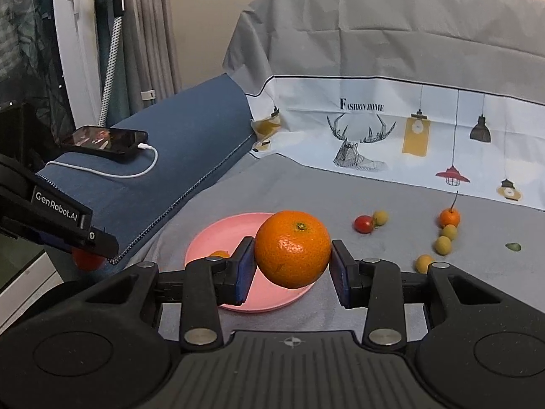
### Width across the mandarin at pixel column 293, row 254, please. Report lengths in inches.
~1.2 in.

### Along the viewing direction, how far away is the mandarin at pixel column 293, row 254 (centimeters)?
~12.1 cm.

